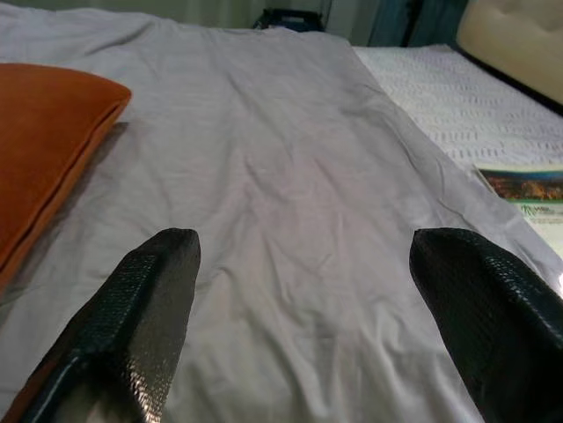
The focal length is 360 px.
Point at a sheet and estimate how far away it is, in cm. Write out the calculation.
Pixel: (291, 177)
Opposite edges: (63, 212), (519, 212)
Apparent span = 519 − 63 = 456 px
Real span ≈ 63.4 cm
Depth = focal length × real span ÷ apparent span = 360 × 63.4 ÷ 456 = 50.1 cm
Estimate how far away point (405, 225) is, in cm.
49.5
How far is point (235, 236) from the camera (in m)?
0.435
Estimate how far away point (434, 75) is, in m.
1.030
